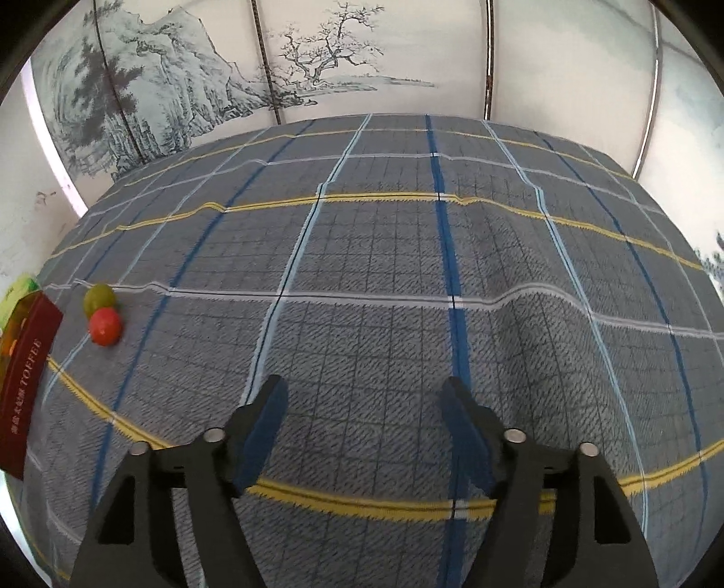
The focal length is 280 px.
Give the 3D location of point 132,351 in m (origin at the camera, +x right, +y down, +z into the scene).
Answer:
(-0.170, 0.033, 0.150)

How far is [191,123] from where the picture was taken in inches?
20.75

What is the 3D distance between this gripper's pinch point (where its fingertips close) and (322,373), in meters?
0.022

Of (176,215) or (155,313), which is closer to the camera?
(155,313)

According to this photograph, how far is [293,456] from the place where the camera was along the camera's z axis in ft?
0.356

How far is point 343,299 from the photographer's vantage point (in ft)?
0.530

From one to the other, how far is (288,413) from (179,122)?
0.837 meters

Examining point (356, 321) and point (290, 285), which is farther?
point (290, 285)

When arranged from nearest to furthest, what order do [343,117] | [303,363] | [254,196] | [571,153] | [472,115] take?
[303,363] < [254,196] < [571,153] < [343,117] < [472,115]

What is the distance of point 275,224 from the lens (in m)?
0.218

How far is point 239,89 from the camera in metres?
0.475

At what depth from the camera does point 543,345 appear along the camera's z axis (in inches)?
4.52

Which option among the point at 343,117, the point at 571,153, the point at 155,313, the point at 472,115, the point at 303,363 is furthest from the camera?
the point at 472,115

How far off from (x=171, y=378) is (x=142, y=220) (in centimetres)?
29.4

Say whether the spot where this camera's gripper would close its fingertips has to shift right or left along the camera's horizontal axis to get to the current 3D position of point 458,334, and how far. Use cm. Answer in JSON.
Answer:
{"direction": "right", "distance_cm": 4.9}

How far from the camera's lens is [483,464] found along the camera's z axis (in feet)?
0.212

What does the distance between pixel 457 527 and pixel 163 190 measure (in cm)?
53.0

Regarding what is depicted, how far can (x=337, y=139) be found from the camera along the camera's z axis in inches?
13.42

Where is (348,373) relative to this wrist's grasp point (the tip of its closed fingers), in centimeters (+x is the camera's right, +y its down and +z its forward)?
(-0.9, -0.4, 0.3)

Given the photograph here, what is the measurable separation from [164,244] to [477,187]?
1.038 feet

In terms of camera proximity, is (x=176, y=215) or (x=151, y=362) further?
(x=176, y=215)

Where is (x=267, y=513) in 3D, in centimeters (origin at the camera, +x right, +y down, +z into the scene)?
(-4.3, 9.1, 9.2)

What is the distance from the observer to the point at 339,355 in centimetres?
13.9

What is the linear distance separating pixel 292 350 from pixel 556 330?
0.457 feet

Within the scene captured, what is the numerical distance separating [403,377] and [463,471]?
0.053 metres

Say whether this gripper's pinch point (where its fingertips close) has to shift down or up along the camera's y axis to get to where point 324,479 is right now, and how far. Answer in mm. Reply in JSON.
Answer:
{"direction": "down", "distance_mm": 38}

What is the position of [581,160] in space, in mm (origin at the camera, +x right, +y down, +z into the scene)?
(354, -236, 299)
